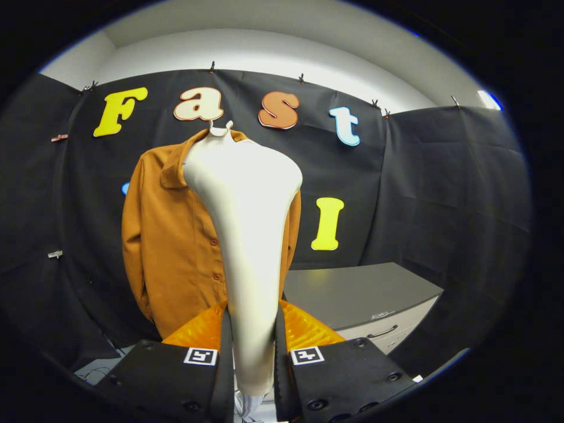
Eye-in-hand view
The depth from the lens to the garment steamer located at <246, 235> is 11 cm.
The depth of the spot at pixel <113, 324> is 60 cm.
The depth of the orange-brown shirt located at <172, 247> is 38 cm.
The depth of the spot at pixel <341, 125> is 94 cm.
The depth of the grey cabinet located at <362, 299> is 42 cm.
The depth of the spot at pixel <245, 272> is 10 cm.
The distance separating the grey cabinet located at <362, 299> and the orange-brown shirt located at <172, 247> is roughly 50 cm.
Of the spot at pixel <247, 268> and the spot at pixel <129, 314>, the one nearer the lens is the spot at pixel <247, 268>.
